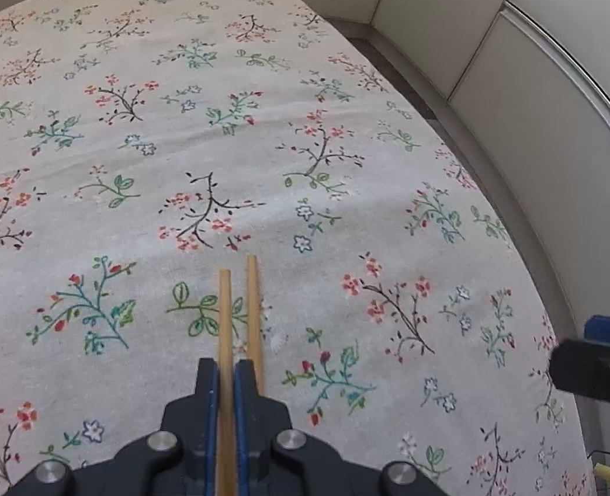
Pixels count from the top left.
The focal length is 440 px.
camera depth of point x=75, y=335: 0.120 m
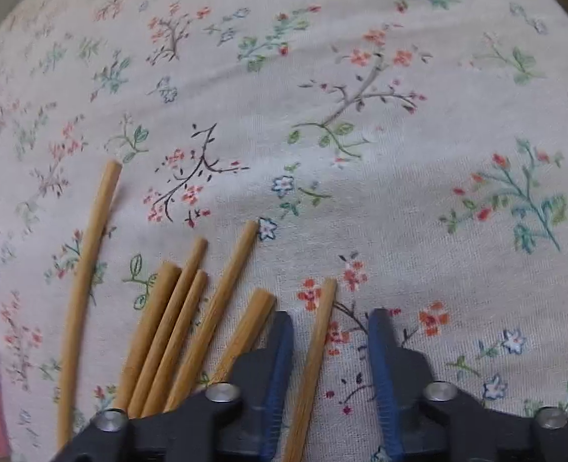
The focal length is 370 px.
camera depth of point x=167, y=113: 0.181 m
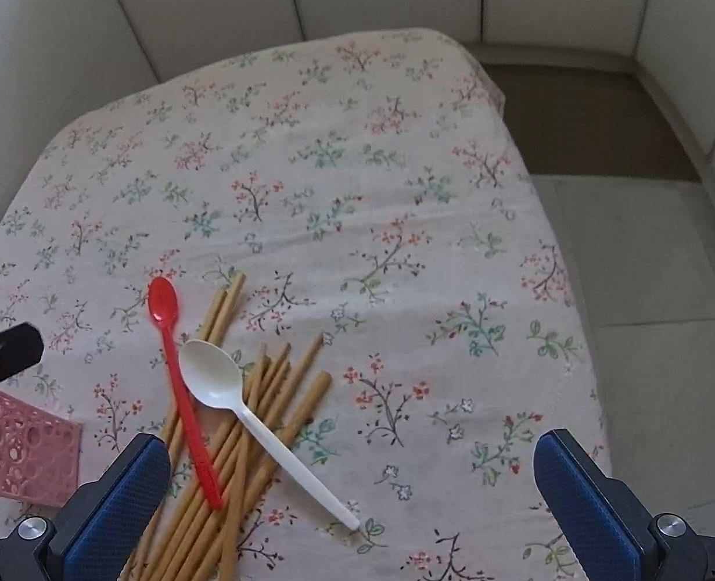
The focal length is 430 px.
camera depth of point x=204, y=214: 0.356 m
